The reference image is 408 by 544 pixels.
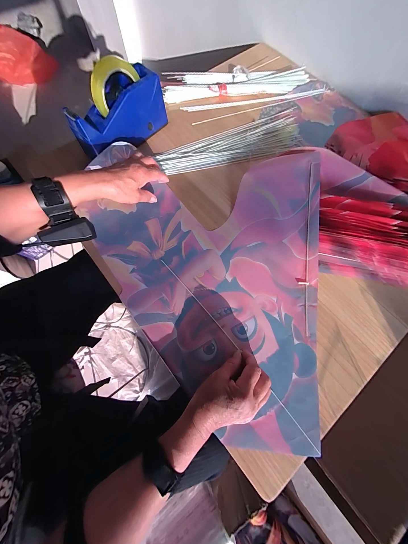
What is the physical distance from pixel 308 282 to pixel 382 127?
0.464 meters

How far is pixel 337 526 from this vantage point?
2.147 feet

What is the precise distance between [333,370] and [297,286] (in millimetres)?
151

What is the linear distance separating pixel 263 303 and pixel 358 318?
0.175m

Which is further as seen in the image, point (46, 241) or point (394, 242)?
point (394, 242)

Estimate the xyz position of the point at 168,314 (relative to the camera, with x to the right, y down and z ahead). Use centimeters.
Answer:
(-6.4, 7.6, 33.0)

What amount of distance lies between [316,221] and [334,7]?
105.0cm

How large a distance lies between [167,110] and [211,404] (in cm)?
67.0

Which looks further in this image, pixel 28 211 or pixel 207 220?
pixel 207 220

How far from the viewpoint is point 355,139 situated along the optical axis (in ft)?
1.464

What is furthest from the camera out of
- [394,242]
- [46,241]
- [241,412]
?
[394,242]

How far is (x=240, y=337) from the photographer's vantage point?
324mm

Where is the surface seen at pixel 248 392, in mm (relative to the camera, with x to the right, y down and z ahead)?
(58, 158, 241)

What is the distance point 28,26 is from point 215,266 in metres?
2.374

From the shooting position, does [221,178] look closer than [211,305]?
No

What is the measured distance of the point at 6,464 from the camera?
16.6cm

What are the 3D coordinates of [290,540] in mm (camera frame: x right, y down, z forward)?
(191, 588, 403)

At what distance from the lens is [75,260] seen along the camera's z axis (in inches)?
15.29

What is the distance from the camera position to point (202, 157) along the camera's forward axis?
1.415 ft

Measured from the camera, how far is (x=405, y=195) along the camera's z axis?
0.365 metres

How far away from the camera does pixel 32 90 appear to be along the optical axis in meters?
1.216

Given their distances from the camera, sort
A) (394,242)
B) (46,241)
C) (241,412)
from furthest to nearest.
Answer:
(394,242) > (46,241) > (241,412)

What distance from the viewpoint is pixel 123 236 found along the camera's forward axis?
0.373 m
